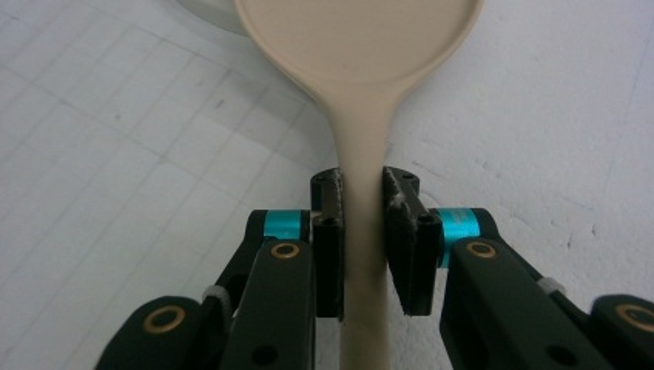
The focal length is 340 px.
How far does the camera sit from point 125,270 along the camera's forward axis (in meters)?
0.118

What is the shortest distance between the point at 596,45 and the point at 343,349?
0.521ft

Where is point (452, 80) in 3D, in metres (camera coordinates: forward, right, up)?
(0.138, 0.052, 0.043)

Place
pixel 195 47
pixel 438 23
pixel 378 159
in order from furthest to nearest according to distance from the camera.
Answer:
1. pixel 195 47
2. pixel 438 23
3. pixel 378 159

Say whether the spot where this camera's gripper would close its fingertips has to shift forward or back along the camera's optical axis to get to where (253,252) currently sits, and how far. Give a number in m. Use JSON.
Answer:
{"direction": "back", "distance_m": 0.037}

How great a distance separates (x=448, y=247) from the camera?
7.4 cm

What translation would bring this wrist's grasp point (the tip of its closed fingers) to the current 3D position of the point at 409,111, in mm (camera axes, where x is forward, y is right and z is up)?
(22, 24, 36)

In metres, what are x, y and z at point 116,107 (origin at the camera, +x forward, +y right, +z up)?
(0.141, -0.089, 0.033)

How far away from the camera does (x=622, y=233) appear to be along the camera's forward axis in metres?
0.114

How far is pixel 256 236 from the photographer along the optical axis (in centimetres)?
7.9

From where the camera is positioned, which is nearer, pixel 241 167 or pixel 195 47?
pixel 241 167

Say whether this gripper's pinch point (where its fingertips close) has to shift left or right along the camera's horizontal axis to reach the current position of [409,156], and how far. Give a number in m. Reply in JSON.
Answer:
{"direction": "right", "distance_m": 0.023}

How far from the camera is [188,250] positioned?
11.9cm

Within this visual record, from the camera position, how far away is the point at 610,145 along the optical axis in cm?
12.5

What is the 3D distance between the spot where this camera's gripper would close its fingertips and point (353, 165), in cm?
2.1

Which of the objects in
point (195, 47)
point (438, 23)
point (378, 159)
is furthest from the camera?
point (195, 47)

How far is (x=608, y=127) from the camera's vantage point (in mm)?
128

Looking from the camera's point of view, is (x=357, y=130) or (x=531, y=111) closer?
(x=357, y=130)

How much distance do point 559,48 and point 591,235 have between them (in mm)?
80

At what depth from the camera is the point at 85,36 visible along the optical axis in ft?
0.511

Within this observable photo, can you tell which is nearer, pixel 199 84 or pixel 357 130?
pixel 357 130

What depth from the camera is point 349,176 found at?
0.312 feet

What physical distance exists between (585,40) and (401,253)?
137mm

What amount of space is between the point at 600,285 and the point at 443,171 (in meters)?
0.062

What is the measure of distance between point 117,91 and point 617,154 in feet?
0.662

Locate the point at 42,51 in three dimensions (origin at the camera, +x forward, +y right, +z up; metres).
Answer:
(0.154, -0.131, 0.061)

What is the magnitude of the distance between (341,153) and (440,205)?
0.046 metres
